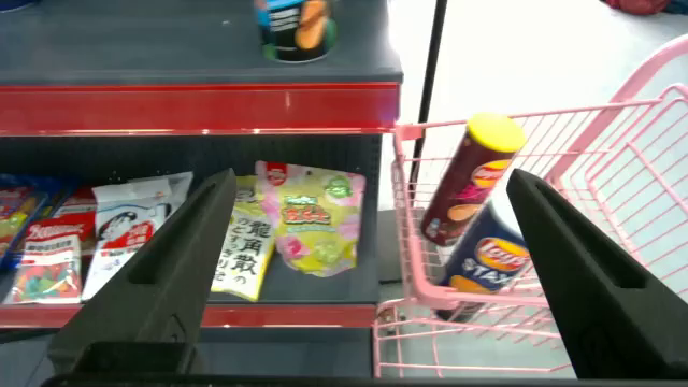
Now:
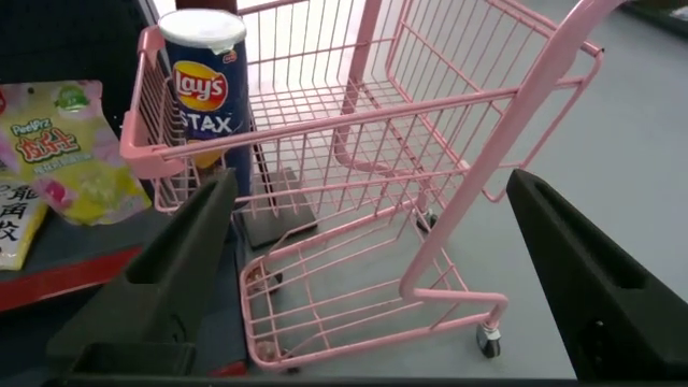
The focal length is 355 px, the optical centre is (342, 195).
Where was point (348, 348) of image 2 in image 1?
out of view
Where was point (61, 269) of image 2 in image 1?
[284, 308]
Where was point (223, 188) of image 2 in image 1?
on the gripper
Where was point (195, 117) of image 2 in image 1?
[482, 269]
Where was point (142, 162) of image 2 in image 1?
[436, 299]
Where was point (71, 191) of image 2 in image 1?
[305, 249]
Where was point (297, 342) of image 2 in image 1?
out of view
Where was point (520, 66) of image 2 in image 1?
out of view
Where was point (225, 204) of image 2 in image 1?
on the gripper
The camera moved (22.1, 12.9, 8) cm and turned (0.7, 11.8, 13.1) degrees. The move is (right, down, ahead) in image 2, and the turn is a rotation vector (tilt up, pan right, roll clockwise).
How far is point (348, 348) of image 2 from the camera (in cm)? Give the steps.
Match in image 1: out of view, so can't triangulate
Depth: about 84.6 cm
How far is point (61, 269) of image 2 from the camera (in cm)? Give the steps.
Match in image 1: (284, 308)
Lens distortion: small
Corrected for the turn = (284, 308) rotated by (-0.7, -11.8, -13.1) degrees = (235, 338)
Parallax in x = 235 - 61 = 174 px
Pixels from centre = 235 - 342 = -107 px
Depth = (focal length * move right - pixels from centre * move ahead) / parallax = (355 * 22.1 - (-107) * 8) / 174 = (7845.5 - (-856)) / 174 = 8701.5 / 174 = 50.0 cm
